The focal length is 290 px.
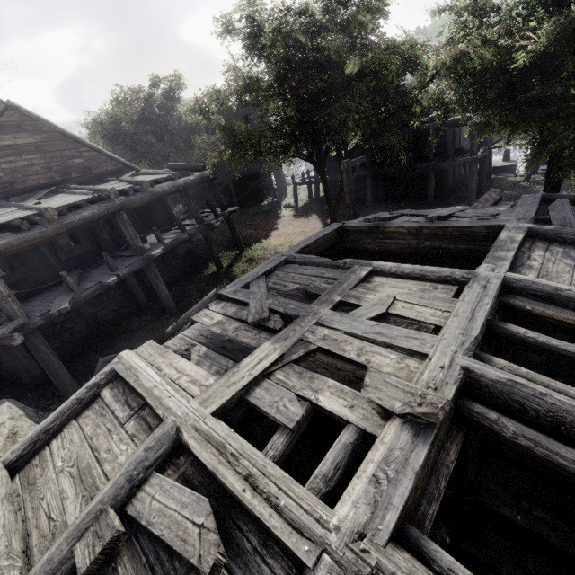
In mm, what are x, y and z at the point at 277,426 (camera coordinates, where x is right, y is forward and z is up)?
(-242, 6742, -3255)

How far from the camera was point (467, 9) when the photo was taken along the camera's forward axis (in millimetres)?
10359

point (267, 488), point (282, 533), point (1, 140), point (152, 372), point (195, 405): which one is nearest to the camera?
point (282, 533)

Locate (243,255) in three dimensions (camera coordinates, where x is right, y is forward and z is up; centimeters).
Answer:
(-260, 1712, 190)

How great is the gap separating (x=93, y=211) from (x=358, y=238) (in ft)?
29.9

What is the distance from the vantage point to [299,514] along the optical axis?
7.50 ft

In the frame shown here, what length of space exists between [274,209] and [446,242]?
19524 millimetres

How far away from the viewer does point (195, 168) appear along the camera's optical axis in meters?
16.0

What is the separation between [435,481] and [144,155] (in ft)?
92.1

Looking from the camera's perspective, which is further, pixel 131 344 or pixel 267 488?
pixel 131 344

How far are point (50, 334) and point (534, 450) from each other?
13.4 m

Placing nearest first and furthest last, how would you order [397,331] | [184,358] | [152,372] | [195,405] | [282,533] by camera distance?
1. [282,533]
2. [195,405]
3. [397,331]
4. [152,372]
5. [184,358]

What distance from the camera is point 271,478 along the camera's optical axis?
259 cm

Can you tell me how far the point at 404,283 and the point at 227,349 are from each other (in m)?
3.38

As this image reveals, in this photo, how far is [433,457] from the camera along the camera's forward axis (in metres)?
2.70

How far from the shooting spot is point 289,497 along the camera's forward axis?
2416 millimetres

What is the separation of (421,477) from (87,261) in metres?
13.5

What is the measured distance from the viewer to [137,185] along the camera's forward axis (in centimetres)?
1218

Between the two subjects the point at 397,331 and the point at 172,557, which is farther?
the point at 397,331

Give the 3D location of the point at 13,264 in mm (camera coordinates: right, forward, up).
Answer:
(-9278, 9719, 774)

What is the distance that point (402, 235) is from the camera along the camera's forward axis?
7.80 m

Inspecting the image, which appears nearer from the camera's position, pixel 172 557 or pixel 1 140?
pixel 172 557

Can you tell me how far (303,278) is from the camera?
21.3 ft
